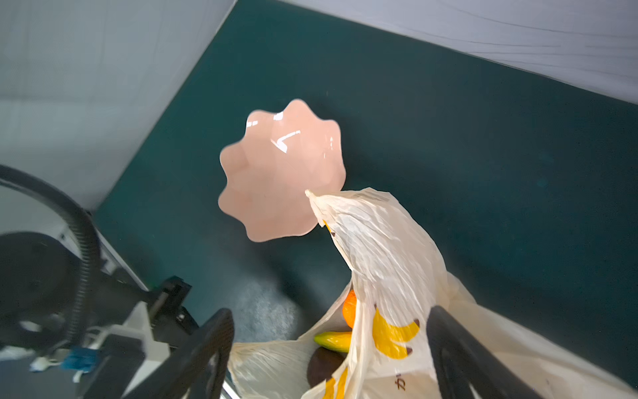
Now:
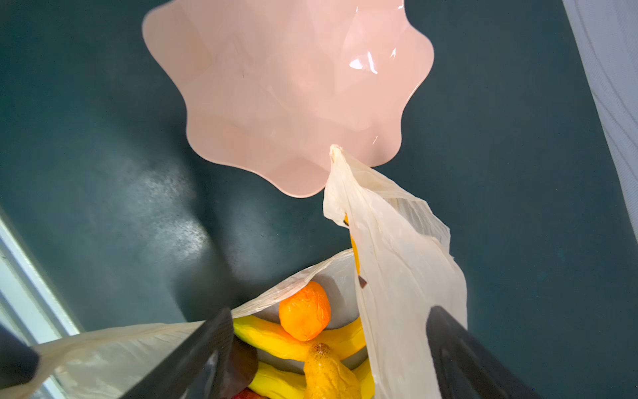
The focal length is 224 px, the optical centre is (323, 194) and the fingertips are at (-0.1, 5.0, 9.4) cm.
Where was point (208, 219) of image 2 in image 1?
[291, 290]
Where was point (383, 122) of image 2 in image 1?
[337, 169]
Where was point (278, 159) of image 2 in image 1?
[296, 221]
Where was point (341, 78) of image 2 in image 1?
[310, 165]
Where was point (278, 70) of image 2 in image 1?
[281, 184]
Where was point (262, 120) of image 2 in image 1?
[281, 210]
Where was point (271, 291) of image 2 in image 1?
[332, 305]
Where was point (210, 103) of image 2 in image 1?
[255, 217]
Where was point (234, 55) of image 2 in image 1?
[259, 192]
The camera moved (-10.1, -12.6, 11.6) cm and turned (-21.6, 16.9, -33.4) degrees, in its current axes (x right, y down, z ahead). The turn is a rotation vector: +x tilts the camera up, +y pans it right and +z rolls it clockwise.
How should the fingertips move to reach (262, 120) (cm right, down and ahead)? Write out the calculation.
Same point in image 1: (281, 210)
Lens distortion: small, but non-square pixels can throw off triangulation
Estimated depth ≈ 24.6 cm
Right of the camera ≈ -6.8 cm
Down from the camera ≈ -7.6 cm
From the fingertips = (right, down, depth) - fingertips = (-6.8, -7.6, 24.6) - (-0.1, 5.0, 9.4) = (-6.7, -12.6, 15.2) cm
Between the fingers? no
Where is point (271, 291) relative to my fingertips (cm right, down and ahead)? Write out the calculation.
Same point in image 1: (332, 305)
Lens distortion: small
Corrected for the turn = (332, 305) rotated by (21.6, -16.9, 33.4) degrees = (232, 189)
Disparity in y = 189 - 291 = -102 px
Pixels from centre = 189 - 194 = -5 px
Depth = (focal length · move down - pixels from centre · move ahead) / disparity = (224 · (-12.6) - (-5) · 11.6) / (-102) = (-2822.4 - (-58)) / (-102) = -2764.4 / (-102) = 27.1 cm
Right of the camera ≈ -6.4 cm
Down from the camera ≈ 11.0 cm
From the fingertips = (right, down, depth) - fingertips = (-6.4, 11.0, 27.1) - (-0.1, 5.0, 9.4) = (-6.3, 6.0, 17.7) cm
Between the fingers? no
